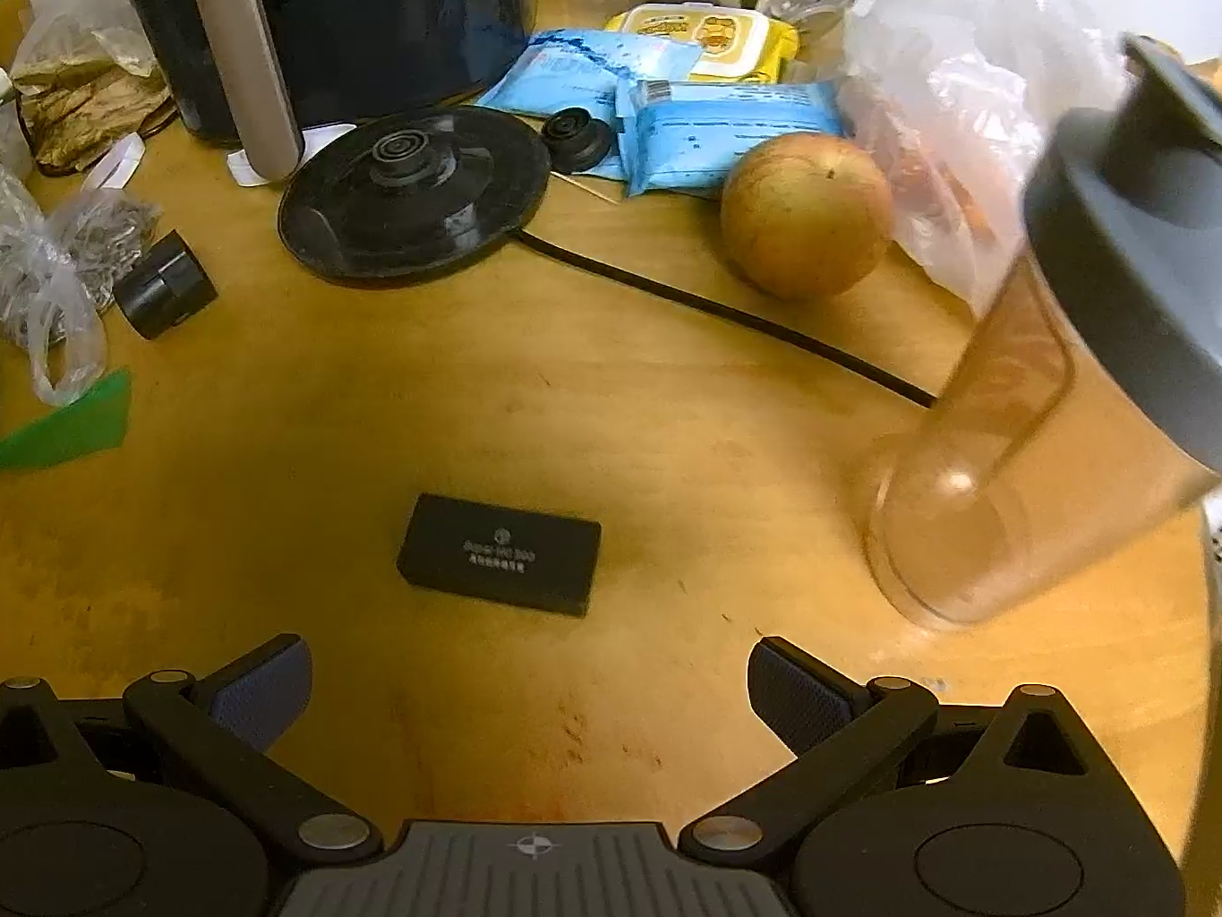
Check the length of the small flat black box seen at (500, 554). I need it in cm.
6.9 cm end to end.
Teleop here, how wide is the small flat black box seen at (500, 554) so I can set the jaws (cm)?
About 3.4 cm across.
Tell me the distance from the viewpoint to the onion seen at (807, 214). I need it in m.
Roughly 0.242 m.
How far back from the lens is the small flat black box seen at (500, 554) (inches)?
I'd estimate 9.2 in.
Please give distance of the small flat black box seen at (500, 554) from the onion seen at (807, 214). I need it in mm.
They're about 182 mm apart.
